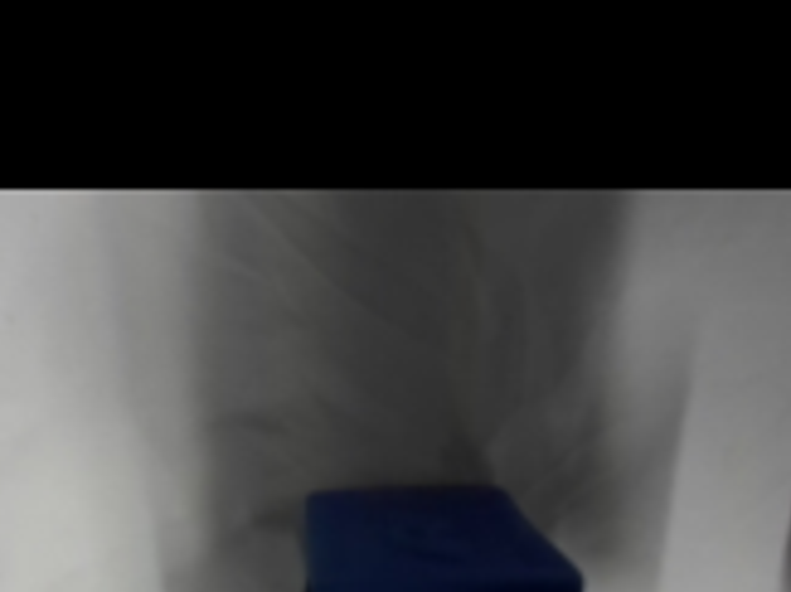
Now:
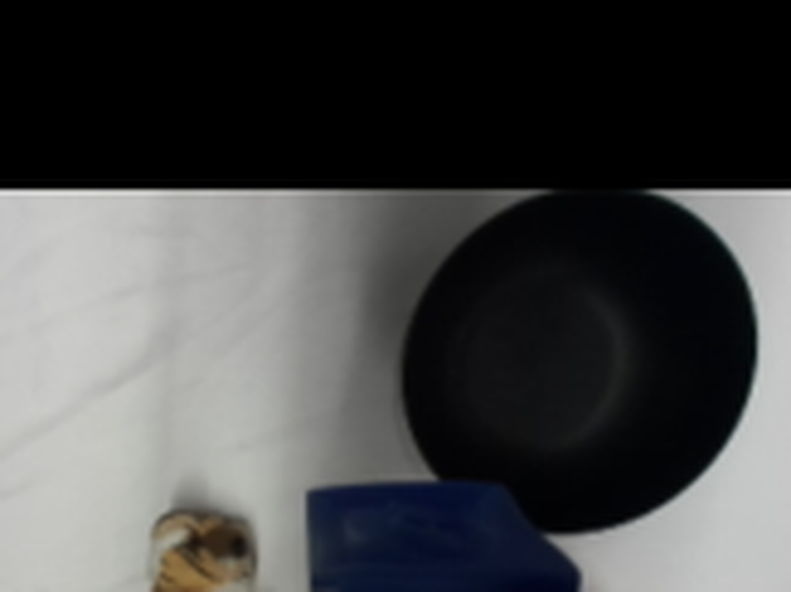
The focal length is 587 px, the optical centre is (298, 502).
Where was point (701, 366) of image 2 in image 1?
out of view
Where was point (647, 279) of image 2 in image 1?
out of view
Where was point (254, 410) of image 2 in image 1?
out of view
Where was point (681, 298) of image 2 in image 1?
out of view
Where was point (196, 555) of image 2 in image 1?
out of view
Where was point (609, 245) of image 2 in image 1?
out of view
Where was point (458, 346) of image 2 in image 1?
out of view
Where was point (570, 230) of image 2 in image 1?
out of view
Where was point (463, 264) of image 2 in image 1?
out of view
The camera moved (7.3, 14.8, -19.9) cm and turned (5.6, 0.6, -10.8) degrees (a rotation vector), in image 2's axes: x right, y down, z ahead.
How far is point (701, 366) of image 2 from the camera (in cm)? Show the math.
Match in image 1: out of view, so can't triangulate
Estimated depth ≈ 32.4 cm
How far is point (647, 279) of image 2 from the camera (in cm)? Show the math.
Match in image 1: out of view, so can't triangulate
Estimated depth ≈ 32.9 cm
